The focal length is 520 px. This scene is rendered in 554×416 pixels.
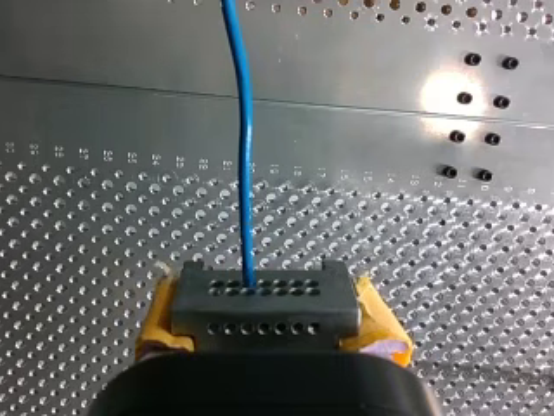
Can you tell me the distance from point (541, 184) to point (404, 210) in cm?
11.6

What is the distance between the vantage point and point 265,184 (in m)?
0.444

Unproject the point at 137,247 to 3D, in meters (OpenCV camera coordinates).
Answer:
(-0.123, 0.034, 0.455)

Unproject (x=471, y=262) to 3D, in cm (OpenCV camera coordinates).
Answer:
(17.3, 4.9, 47.3)

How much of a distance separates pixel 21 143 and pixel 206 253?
179 mm

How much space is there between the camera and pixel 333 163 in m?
0.442

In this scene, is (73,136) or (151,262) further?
(151,262)

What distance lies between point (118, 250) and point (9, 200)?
0.328 feet

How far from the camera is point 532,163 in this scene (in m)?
0.449

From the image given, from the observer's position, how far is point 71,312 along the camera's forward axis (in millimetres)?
470

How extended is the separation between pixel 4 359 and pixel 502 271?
467 millimetres

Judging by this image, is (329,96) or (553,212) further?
(553,212)

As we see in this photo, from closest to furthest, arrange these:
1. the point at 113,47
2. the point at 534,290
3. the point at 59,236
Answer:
1. the point at 113,47
2. the point at 59,236
3. the point at 534,290

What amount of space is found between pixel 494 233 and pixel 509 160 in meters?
0.064

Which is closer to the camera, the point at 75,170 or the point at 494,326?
the point at 75,170

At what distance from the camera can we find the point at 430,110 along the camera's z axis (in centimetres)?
43.3

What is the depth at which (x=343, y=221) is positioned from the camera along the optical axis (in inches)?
17.95

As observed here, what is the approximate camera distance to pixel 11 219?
44.3 centimetres

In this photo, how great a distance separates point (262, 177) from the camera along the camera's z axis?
44.2 cm

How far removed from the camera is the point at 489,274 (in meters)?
0.477

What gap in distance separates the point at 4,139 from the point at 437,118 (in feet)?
1.167

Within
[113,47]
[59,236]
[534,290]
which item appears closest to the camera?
[113,47]

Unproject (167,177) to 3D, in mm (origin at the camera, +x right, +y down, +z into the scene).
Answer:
(-93, -26, 440)
